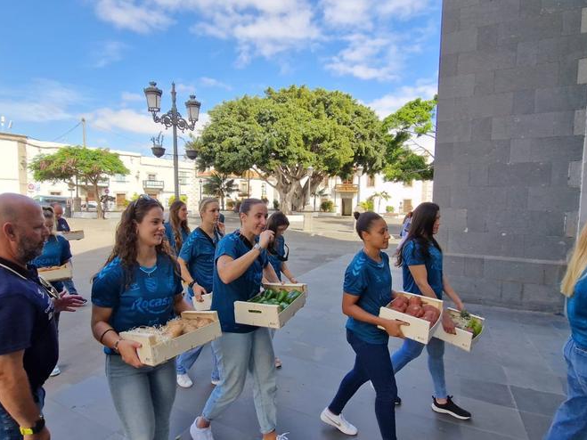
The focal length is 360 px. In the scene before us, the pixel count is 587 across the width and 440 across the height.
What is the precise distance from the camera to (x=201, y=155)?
21.3 m

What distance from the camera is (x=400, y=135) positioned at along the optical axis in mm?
16537

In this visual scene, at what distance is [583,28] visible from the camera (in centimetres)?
559

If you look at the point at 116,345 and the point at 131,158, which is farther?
the point at 131,158

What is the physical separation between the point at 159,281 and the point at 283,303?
917 millimetres

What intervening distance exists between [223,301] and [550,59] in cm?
632

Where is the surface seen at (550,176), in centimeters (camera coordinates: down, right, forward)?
(-67, 399, 580)

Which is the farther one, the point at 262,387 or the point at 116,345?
the point at 262,387

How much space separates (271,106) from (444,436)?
20136mm

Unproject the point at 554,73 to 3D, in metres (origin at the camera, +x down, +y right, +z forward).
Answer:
(-2.26, 4.01, 5.75)

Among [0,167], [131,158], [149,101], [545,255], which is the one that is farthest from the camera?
[131,158]

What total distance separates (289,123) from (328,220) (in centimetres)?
1075

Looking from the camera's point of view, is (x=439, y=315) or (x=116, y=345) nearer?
(x=116, y=345)

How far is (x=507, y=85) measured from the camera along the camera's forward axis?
6004 millimetres

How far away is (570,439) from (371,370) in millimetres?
1195

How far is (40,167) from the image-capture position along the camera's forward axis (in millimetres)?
23722

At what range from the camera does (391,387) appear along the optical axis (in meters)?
2.39

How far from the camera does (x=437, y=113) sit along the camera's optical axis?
6.50 meters

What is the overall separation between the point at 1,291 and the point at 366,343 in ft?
6.69

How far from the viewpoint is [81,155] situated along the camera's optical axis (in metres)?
23.5

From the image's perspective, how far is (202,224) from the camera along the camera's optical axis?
376 cm

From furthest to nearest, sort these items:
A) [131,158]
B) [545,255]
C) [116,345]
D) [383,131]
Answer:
[131,158], [383,131], [545,255], [116,345]

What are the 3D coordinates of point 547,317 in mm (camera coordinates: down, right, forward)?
(1490, 3864, 5694)
